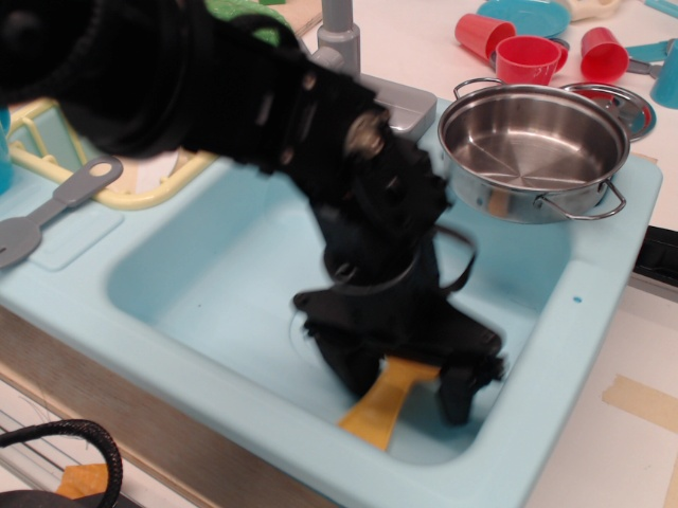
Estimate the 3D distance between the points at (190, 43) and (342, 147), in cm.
6.7
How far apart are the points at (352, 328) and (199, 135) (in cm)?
15.8
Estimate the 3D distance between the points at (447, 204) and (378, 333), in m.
0.071
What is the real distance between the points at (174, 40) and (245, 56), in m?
0.025
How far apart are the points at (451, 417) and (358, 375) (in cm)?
5.4
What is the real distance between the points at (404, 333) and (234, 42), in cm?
16.1
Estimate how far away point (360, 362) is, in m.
0.345
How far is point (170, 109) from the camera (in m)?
0.143
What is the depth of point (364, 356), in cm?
34.9
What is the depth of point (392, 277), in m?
0.259
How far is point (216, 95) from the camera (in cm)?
16.6
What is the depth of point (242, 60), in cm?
16.8
